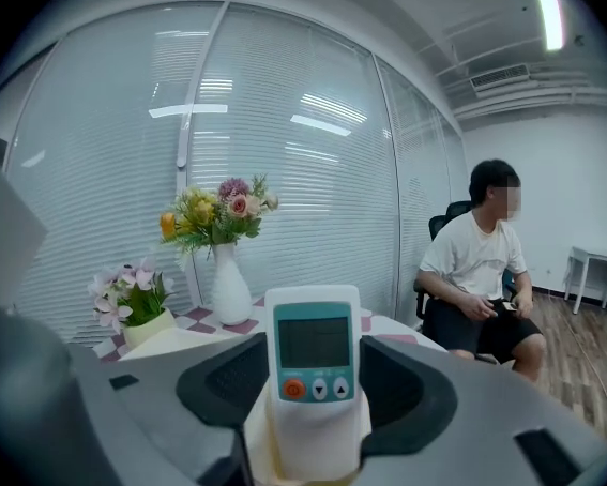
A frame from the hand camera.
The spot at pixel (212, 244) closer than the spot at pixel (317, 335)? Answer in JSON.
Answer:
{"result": false}
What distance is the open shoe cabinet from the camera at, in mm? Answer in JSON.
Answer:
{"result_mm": null}
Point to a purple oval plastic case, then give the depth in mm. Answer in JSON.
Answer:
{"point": null, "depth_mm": null}
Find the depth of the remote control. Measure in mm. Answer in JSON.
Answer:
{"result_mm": 74}
